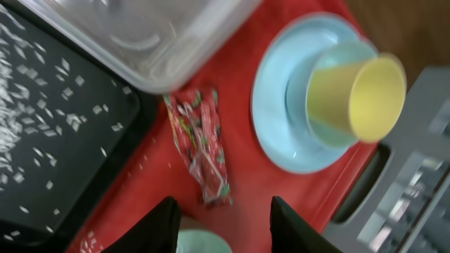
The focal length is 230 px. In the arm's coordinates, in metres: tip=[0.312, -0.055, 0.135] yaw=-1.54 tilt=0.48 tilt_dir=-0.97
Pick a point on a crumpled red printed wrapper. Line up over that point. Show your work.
Crumpled red printed wrapper: pixel (200, 152)
Spot straight below the gripper: (165, 133)
Gap right in the image ≈ 0.033 m
Gap up in the image ≈ -0.020 m
Image right, in the arm's axes = (cos(yaw), sin(yaw)) = (cos(-1.54), sin(-1.54)) = (0.031, -1.000)
Image up, in the arm's axes = (-sin(yaw), cos(yaw)) = (1.000, 0.031)
Move = gap right * image right + gap up * image up = 0.033 * (0.031, -1.000) + (-0.020) * (1.000, 0.031) = (-0.019, -0.034) m
New position = tip + move = (0.312, -0.055) + (-0.019, -0.034) = (0.293, -0.089) m
Distance to move = sqrt((-0.019)^2 + (-0.034)^2) = 0.039 m
Already lined up (within 0.02 m)? 0.039 >= 0.02, so no
